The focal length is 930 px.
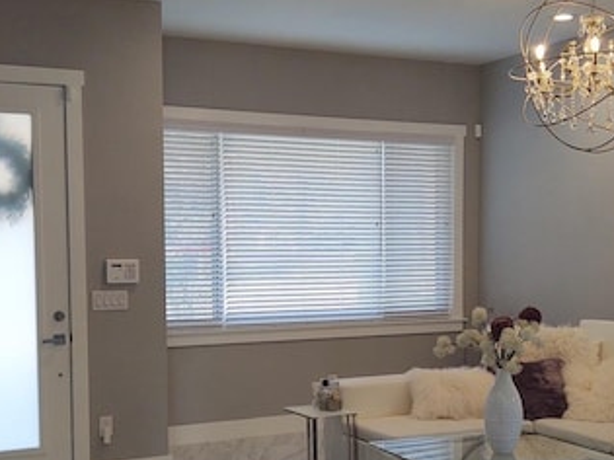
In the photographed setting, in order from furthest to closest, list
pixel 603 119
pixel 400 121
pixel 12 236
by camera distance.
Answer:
pixel 400 121 > pixel 603 119 > pixel 12 236

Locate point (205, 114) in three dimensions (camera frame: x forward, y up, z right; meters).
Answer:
(6.71, 0.81, -0.71)

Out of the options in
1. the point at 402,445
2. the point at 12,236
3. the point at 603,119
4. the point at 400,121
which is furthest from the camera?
the point at 400,121

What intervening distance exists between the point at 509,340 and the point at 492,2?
7.76ft

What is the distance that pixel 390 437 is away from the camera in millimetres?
4937

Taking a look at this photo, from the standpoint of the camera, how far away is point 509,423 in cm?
419

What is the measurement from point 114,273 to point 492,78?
3.59 metres

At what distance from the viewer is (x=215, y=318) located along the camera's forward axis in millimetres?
6793

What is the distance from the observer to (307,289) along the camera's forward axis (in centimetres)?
710

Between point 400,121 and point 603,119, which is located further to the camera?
point 400,121

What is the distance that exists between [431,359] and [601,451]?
284 cm

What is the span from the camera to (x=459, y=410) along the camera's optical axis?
5.23 meters

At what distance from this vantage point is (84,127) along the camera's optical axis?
5.47 metres

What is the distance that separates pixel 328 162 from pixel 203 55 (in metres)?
1.23

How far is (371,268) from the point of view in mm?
7343

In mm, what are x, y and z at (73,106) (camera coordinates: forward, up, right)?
(5438, 695, -1326)

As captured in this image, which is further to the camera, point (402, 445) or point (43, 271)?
point (43, 271)

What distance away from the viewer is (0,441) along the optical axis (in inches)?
206

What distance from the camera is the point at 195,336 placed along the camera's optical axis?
6682 mm

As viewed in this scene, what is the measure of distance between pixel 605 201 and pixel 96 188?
3.32 metres

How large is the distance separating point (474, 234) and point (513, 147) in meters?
0.84

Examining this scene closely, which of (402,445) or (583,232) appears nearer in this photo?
(402,445)

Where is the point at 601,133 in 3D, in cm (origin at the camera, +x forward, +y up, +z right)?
(632, 65, 199)
